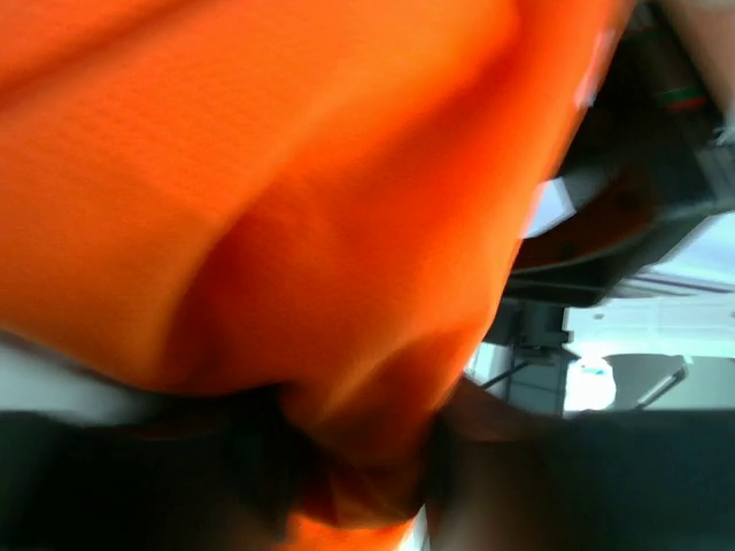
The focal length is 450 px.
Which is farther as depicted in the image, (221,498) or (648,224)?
(648,224)

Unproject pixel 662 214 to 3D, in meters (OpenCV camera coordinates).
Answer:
(0.077, -0.018, 0.117)

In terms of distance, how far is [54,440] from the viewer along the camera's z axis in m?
0.033

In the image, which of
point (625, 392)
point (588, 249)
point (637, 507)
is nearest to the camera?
point (637, 507)

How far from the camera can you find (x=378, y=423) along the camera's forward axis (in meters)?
0.084

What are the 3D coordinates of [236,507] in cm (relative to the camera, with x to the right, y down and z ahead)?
(-1.9, 3.1, 6.2)

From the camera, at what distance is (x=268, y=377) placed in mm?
85

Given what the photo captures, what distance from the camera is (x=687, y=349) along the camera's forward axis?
1.328 feet

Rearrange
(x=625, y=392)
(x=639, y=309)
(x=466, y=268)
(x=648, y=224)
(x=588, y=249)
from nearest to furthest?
(x=466, y=268) → (x=648, y=224) → (x=588, y=249) → (x=639, y=309) → (x=625, y=392)

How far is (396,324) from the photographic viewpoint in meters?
0.075

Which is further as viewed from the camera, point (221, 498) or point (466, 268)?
point (466, 268)

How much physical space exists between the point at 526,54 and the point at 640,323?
429 millimetres

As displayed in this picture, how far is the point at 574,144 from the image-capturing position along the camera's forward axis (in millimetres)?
187

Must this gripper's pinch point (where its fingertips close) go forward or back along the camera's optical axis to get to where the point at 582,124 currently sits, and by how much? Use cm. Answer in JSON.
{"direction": "forward", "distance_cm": 2.7}

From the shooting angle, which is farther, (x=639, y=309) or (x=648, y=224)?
(x=639, y=309)

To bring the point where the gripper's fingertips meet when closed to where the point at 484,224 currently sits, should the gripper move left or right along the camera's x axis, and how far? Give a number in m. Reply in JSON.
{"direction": "right", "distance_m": 0.026}

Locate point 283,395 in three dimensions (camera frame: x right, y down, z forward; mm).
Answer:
(-16, 21, 84)

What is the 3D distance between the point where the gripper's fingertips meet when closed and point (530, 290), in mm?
97

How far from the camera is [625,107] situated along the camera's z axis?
0.143 meters

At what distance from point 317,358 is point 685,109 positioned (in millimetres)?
118

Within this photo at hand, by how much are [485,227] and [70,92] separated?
0.214ft

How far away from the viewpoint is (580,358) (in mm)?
492

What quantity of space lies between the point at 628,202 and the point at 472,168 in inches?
2.98

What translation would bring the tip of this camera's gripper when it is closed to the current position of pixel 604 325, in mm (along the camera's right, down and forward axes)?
(245, 28, 307)

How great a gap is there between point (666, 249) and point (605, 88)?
0.192 feet

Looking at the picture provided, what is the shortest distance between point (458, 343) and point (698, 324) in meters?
0.415

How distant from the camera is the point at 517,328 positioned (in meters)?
0.533
